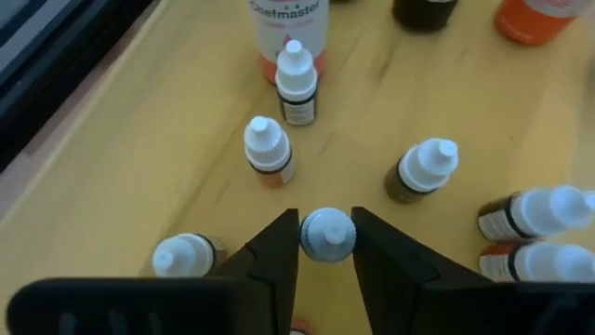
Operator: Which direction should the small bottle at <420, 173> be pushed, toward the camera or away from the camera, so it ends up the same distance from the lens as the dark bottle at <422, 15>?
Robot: Away from the camera
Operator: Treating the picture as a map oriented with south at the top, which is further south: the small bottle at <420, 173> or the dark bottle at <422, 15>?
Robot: The dark bottle
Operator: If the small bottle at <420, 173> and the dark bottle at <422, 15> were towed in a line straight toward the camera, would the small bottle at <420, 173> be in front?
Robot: Yes
